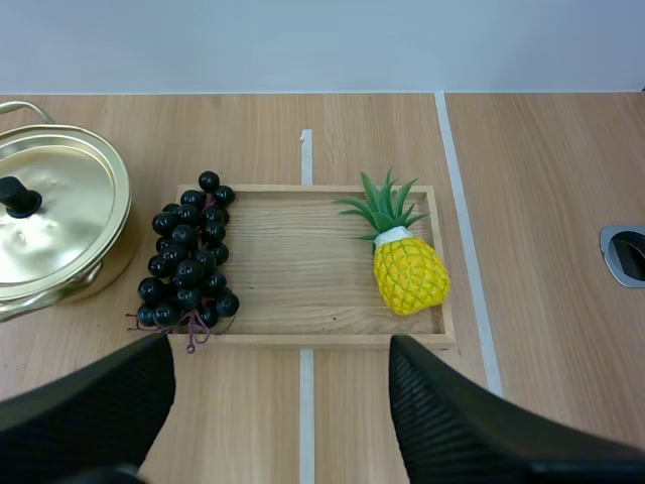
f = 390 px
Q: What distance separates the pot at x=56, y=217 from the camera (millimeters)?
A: 322 mm
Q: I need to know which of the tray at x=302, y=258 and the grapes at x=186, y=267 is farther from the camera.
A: the tray
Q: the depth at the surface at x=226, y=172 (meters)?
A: 0.431 m
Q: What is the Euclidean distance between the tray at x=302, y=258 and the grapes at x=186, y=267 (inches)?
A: 4.5 in
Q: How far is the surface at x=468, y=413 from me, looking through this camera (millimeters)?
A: 69 mm
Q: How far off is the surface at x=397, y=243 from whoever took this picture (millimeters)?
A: 332 mm
